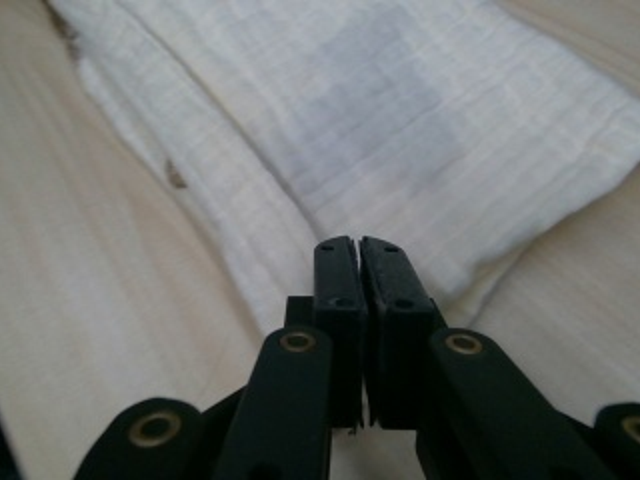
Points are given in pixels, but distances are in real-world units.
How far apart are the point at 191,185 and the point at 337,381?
9.6 centimetres

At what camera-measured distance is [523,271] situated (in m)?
0.125

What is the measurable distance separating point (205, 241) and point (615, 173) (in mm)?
126

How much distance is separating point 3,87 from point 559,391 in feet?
0.781

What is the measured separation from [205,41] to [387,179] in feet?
0.335

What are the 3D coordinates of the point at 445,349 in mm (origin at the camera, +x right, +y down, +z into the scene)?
(19, 17, 68)

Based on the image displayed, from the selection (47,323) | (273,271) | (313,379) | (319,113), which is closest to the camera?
(313,379)

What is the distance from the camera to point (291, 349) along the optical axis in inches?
2.70

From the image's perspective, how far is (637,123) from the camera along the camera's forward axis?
0.434 feet

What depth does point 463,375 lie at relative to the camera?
0.062 m

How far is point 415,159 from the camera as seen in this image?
144 mm

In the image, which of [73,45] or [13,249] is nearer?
[13,249]

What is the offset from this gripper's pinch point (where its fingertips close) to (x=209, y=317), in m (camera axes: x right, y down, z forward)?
(-0.040, 0.017, 0.018)

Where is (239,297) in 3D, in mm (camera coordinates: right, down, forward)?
(-23, 16, 123)

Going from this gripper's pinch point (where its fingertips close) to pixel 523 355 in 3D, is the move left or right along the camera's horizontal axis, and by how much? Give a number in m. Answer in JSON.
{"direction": "right", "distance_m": 0.047}

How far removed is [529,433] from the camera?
0.168ft

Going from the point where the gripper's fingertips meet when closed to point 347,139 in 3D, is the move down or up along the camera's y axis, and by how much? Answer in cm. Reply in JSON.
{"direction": "up", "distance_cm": 4.2}

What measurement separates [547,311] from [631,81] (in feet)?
0.293

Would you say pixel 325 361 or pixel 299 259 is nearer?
pixel 325 361

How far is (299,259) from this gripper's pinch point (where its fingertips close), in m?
0.012

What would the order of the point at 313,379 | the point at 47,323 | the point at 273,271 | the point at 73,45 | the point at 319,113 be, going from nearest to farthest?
1. the point at 313,379
2. the point at 273,271
3. the point at 47,323
4. the point at 319,113
5. the point at 73,45

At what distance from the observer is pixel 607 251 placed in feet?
0.407

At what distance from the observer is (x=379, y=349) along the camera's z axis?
7.5 cm

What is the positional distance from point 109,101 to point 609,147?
179 mm

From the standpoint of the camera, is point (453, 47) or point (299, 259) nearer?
point (299, 259)

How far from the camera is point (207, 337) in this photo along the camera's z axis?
0.127m

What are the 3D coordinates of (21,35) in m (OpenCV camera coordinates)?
(-0.140, -0.096, 0.200)
